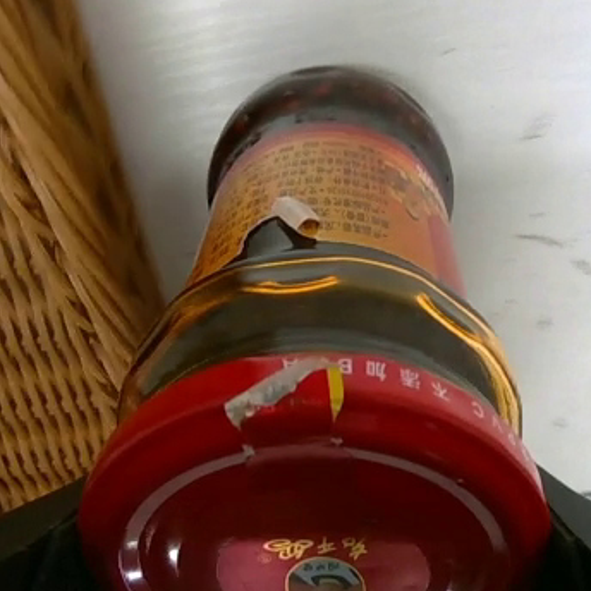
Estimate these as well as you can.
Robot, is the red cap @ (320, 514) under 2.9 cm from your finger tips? no
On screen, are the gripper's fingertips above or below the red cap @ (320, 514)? above
